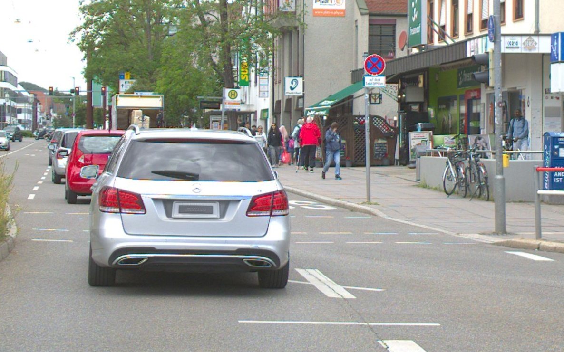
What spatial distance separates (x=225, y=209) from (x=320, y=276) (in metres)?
2.55

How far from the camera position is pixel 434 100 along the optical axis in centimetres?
6287

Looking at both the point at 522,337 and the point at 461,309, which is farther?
the point at 461,309

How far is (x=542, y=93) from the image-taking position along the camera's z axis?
46113 millimetres

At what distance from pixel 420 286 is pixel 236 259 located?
221cm

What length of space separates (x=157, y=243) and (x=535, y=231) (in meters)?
11.6

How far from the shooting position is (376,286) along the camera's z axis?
1517 cm

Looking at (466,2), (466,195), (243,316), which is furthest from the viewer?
(466,2)

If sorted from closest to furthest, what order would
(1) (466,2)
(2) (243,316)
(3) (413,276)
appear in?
(2) (243,316) < (3) (413,276) < (1) (466,2)

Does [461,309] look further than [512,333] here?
Yes

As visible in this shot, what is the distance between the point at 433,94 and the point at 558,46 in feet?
53.5

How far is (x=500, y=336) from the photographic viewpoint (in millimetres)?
11421

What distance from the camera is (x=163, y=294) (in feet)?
46.3

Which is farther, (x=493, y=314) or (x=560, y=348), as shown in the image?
(x=493, y=314)

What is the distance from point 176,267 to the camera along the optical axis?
13.9 m

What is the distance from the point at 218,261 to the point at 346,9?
62.0 m

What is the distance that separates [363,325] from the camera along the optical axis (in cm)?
1209

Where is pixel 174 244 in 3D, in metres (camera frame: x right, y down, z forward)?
(-0.89, 0.57, 13.58)

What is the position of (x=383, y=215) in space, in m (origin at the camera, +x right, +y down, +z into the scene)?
(1.73, 0.67, 27.76)

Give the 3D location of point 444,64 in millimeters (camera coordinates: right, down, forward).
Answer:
(5931, -4022, 59204)

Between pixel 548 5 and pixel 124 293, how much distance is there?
3441 cm

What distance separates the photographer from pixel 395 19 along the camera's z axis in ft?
243

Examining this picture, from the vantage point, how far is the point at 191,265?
13.8 meters
